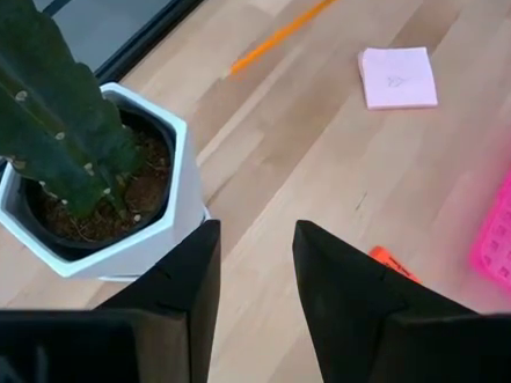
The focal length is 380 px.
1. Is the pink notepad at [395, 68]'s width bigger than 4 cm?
Yes.
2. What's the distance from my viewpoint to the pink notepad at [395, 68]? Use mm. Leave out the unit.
431
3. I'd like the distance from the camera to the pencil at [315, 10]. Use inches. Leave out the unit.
19.2
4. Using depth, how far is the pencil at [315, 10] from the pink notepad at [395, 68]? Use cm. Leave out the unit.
13.4
